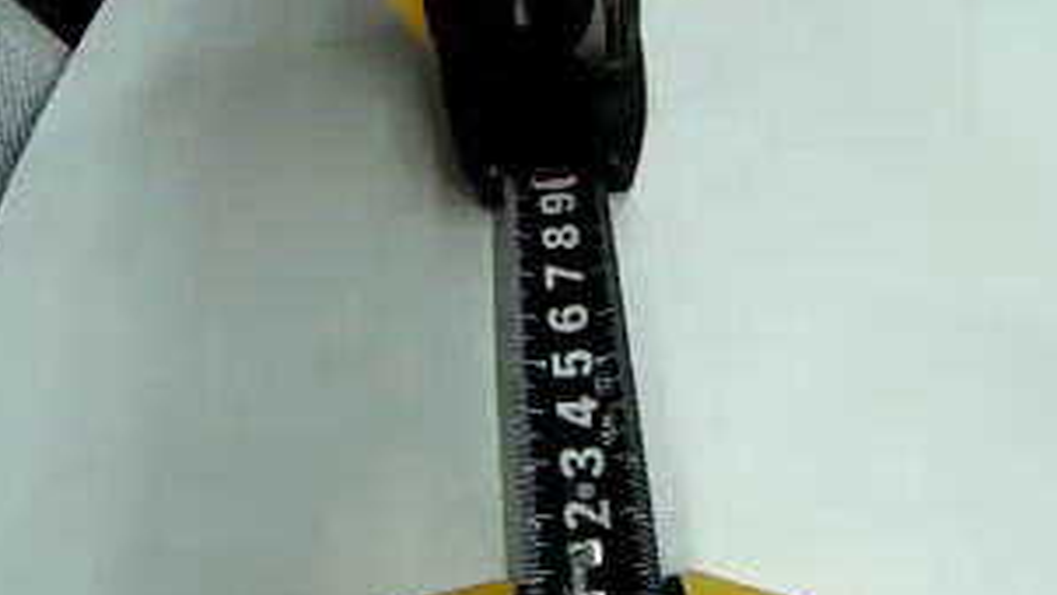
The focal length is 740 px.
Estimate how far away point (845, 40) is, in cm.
19.9
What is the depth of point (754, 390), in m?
0.14
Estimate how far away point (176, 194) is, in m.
0.18
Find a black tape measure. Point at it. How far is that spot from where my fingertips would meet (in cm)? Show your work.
Where the fingertips would meet: pixel (623, 552), depth ≈ 12.5 cm
Black tape measure: pixel (586, 558), depth ≈ 11.7 cm
Forward = object depth - fingertip depth = 11.7 - 12.5 = -0.8 cm
Right of the fingertips ≈ -0.7 cm
Down from the fingertips ≈ -0.3 cm
Distance = √(forward² + right² + down²) = √((-0.8)² + (-0.7)² + (-0.3)²) = 1.1 cm
